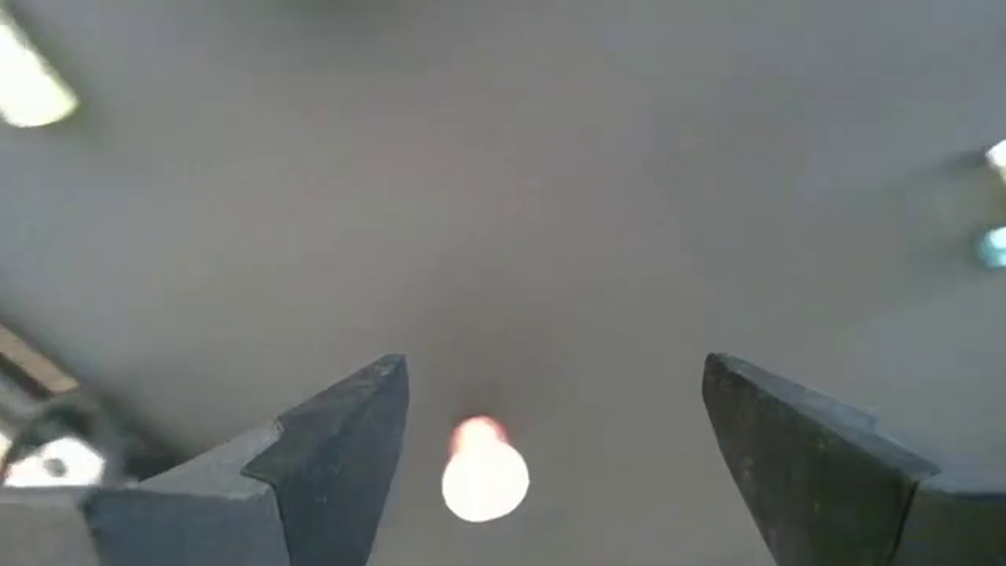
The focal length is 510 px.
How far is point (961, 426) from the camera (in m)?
0.277
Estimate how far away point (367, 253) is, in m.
0.244
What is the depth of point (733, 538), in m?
0.264
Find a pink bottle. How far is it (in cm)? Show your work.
Pixel: (483, 469)
Edge pixels: (448, 462), (529, 481)
Size in the image = √((529 − 448)² + (481 − 462)²) = 83 px
Physical size ≈ 3.1 cm
Depth = focal length × physical size ÷ size in the image = 510 × 3.1 ÷ 83 = 19.0 cm
